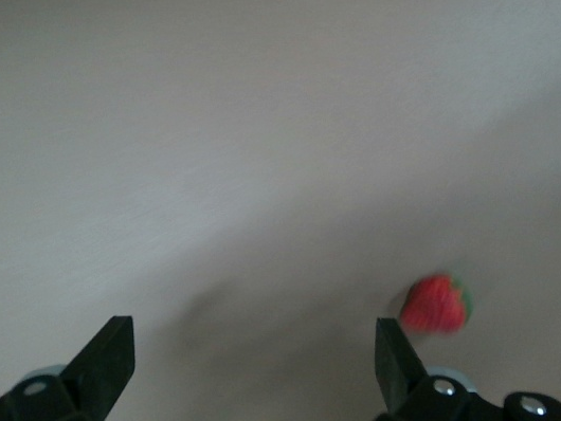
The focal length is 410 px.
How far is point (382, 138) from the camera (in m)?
0.257
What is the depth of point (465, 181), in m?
0.259
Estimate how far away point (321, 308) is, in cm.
23.6
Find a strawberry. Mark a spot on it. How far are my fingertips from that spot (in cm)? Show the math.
Where the fingertips would meet: pixel (255, 326), depth: about 16.4 cm
Strawberry: pixel (437, 307), depth: about 23.3 cm
Forward = object depth - fingertip depth = 23.3 - 16.4 = 6.9 cm
Right of the fingertips: about 9.9 cm
Down from the fingertips: about 1.5 cm
Distance = sqrt(forward^2 + right^2 + down^2) = sqrt(6.9^2 + 9.9^2 + 1.5^2) = 12.2 cm
